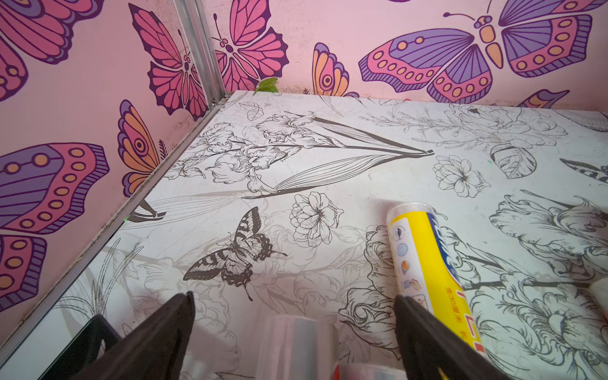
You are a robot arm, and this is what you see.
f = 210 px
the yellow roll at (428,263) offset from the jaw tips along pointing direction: 46 millimeters.
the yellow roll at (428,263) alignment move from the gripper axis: Right: 93 millimeters; down: 23 millimeters.
